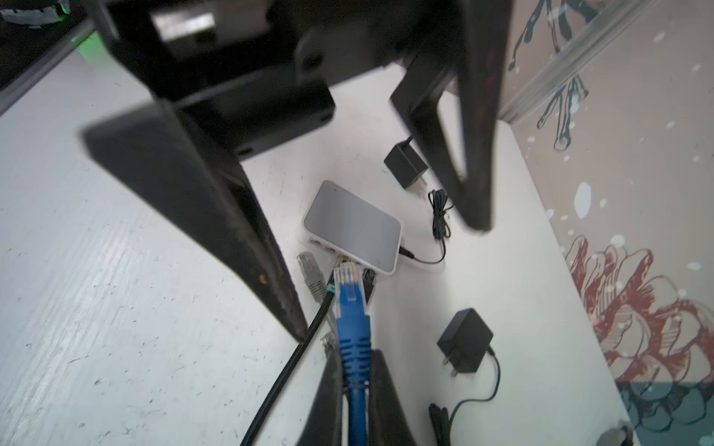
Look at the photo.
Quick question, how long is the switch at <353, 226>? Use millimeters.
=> Approx. 102 millimeters
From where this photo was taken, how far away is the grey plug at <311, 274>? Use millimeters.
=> Approx. 232 millimeters
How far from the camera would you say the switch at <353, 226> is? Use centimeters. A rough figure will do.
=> Approx. 26 centimeters
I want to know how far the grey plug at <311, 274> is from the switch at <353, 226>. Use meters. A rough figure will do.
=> Approx. 0.06 meters
